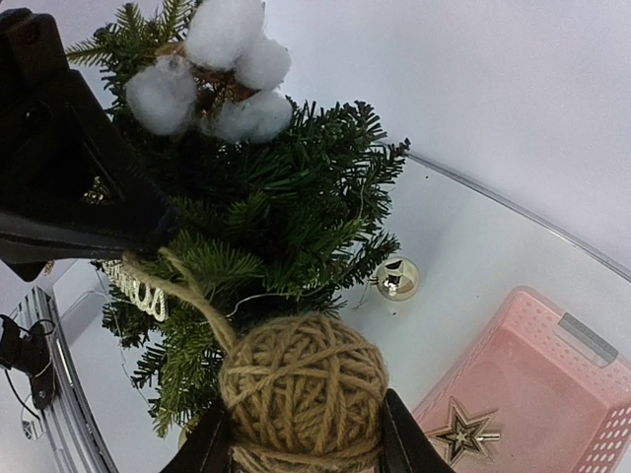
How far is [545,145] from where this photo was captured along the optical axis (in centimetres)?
36.9

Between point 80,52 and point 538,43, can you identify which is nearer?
point 80,52

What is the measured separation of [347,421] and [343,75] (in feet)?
2.01

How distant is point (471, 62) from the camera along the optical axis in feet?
1.22

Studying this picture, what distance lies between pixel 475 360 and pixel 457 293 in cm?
9.5

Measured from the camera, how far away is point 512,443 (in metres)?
0.28

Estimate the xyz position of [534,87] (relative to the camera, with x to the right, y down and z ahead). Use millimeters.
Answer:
(279, -185, 326)

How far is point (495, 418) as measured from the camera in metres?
0.31

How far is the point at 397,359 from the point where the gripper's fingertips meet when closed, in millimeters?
327

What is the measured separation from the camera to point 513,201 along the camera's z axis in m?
0.48

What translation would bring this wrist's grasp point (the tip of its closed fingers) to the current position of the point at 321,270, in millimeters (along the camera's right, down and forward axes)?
(7, -37, 63)

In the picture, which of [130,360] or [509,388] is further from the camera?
[130,360]

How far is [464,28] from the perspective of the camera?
1.119 feet

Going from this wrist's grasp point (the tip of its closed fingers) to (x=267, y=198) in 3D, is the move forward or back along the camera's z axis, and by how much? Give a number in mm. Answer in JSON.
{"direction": "forward", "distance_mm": 67}

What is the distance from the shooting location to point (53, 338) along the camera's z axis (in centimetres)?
53.9

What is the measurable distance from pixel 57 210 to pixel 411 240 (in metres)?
0.46

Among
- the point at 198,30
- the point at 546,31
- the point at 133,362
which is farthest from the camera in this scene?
the point at 133,362

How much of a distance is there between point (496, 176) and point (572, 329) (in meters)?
0.28

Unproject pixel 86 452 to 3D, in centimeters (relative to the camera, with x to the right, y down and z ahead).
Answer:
(-35.3, 34.2, 38.1)

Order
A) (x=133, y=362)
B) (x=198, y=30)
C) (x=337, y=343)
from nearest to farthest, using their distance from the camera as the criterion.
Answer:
(x=337, y=343), (x=198, y=30), (x=133, y=362)

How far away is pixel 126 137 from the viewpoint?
0.14 meters

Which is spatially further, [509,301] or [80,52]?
[509,301]

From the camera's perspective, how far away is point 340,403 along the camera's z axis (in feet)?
0.24

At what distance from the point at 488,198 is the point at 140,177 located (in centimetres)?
51.8

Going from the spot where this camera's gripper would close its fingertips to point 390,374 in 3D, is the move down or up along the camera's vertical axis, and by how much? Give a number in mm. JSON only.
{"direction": "down", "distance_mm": 113}

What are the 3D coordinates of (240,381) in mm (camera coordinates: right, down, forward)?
(-17, 36, 78)

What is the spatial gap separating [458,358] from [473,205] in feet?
0.79
